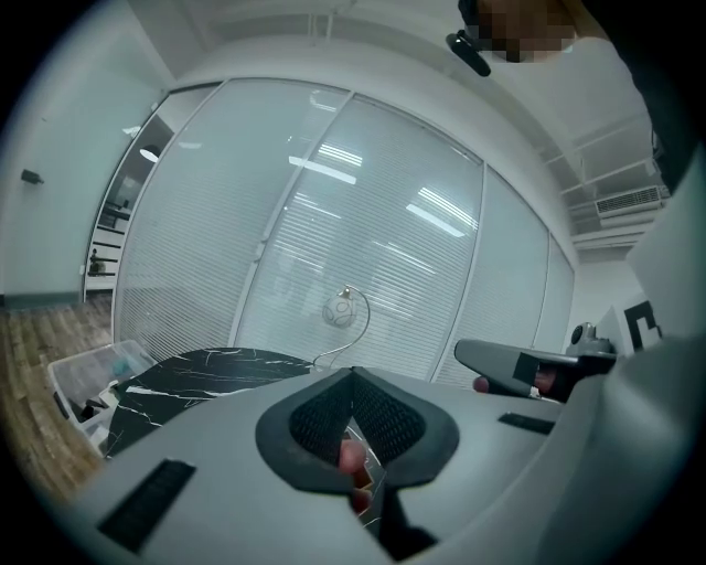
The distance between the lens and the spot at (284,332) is 0.76 m.
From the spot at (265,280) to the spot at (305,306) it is 0.23 m.
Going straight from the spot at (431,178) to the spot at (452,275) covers 0.61 m.
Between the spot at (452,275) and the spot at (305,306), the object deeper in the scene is the spot at (452,275).
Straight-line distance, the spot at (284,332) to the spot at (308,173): 0.82 m.
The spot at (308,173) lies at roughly 0.76 m from the camera.
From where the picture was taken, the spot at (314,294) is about 0.78 m away.
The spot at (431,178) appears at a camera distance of 0.87 m.
